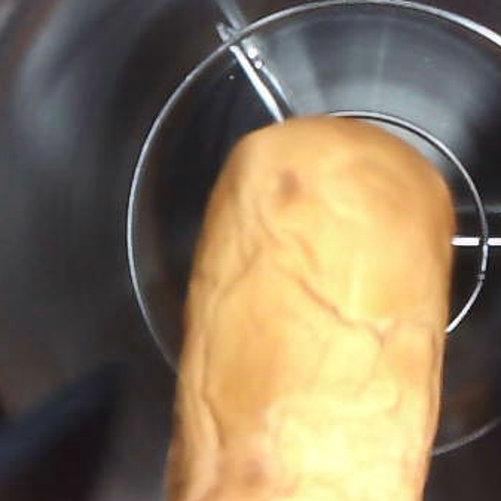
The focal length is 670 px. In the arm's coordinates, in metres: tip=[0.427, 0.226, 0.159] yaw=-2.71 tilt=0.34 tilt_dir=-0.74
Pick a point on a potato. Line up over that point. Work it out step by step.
Potato: pixel (317, 359)
Going straight down, the gripper lands at: (311, 382)
Offset right in the picture ~ 0.003 m
Offset up in the picture ~ 0.009 m
Picture right, in the arm's axes = (cos(yaw), sin(yaw)) = (cos(-2.71), sin(-2.71)) = (-0.908, -0.418)
Picture up, in the arm's axes = (-sin(yaw), cos(yaw)) = (0.418, -0.908)
Move = offset right * picture right + offset up * picture up = 0.003 * (-0.908, -0.418) + 0.009 * (0.418, -0.908) = (0.001, -0.009) m
Target = tip + move = (0.427, 0.226) + (0.001, -0.009) = (0.428, 0.217) m
Length of the move = sqrt(0.001**2 + (-0.009)**2) = 0.009 m
Lined up before moving (within 0.02 m)? 0.009 < 0.02, so yes
